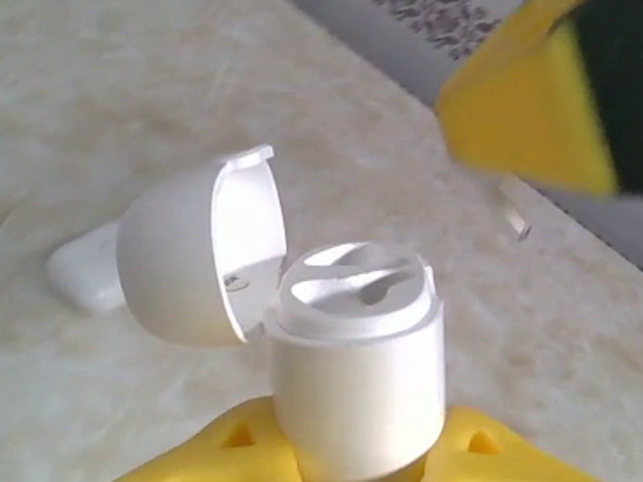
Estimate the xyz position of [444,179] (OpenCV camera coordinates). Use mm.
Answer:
(118, -60, 651)

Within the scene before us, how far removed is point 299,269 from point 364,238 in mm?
442

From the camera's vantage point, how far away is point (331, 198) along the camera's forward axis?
545 mm

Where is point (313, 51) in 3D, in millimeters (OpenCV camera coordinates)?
(-8, -206, 737)

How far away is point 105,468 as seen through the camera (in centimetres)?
31.3

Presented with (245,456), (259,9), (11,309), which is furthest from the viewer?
(259,9)

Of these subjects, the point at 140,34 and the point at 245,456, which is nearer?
the point at 245,456

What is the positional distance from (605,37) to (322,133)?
1.649 feet

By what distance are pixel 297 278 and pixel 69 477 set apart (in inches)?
10.32

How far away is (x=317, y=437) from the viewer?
0.08 meters

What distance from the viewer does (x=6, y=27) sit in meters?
0.53

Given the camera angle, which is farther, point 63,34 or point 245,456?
point 63,34

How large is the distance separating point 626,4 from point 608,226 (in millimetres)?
707

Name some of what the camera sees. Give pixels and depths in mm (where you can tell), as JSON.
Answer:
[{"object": "open lid", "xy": [173, 257]}, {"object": "open white charging case", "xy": [353, 364], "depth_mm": 74}]

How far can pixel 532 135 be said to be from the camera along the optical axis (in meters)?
0.13

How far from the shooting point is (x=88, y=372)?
343mm

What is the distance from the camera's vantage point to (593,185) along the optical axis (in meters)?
0.13

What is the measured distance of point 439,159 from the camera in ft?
2.22
